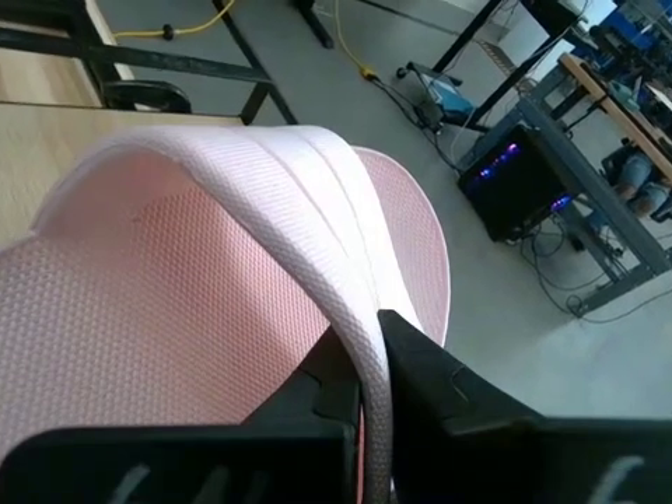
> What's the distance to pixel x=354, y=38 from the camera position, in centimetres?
300.1 centimetres from the camera.
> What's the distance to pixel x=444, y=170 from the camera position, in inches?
107.4 inches.
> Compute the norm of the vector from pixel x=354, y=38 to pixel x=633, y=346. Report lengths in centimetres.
262.3 centimetres or so.
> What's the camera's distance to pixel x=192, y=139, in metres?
Close to 0.089 metres.
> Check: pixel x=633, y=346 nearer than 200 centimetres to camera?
No
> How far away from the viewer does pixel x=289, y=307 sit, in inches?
Roughly 6.2 inches from the viewpoint.
